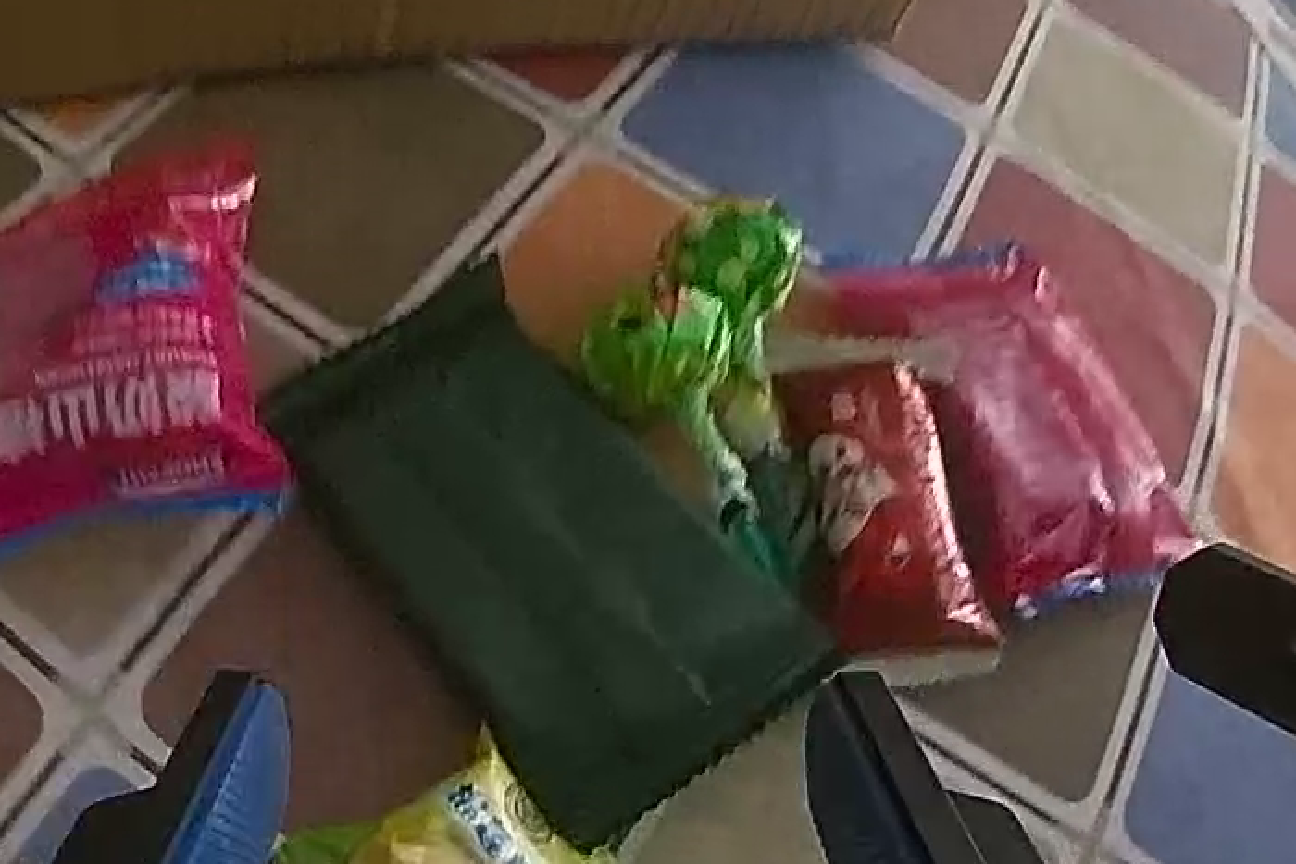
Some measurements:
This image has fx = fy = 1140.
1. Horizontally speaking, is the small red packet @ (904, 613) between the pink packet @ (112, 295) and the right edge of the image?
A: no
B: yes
B
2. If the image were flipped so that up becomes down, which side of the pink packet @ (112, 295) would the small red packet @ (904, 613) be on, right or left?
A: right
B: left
A
